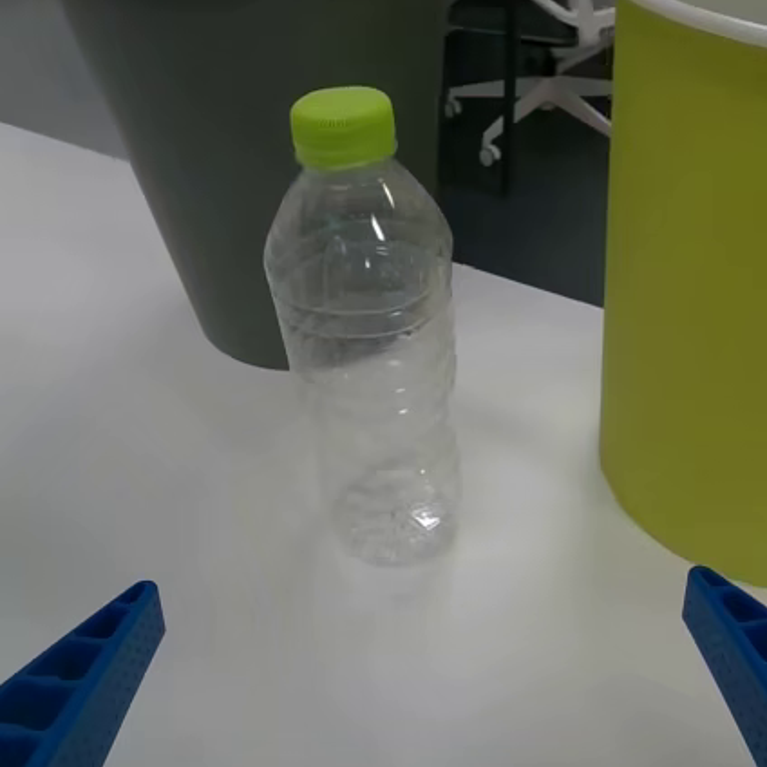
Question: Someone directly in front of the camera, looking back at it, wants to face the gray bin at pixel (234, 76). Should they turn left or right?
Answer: right

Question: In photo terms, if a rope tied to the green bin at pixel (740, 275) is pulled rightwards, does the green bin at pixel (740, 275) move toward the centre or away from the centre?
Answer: away from the centre

